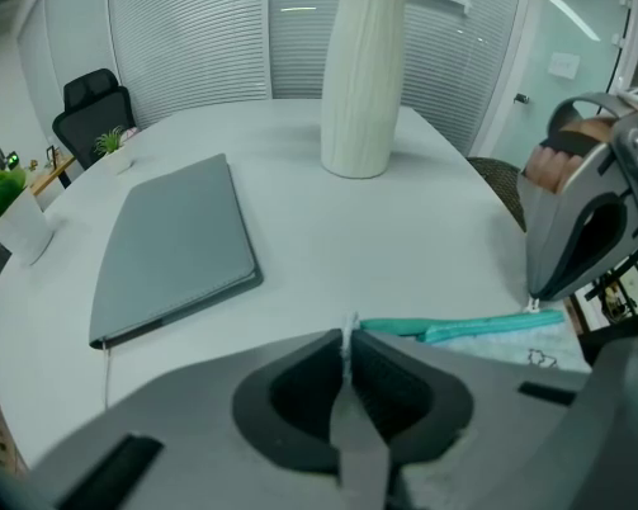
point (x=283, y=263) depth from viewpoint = 14.5 cm
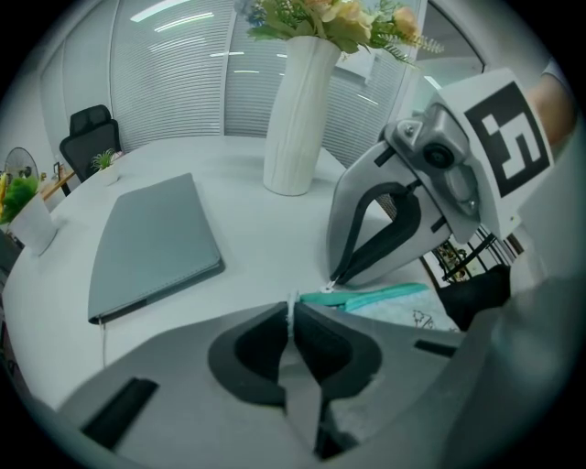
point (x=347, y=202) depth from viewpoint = 9.4 cm
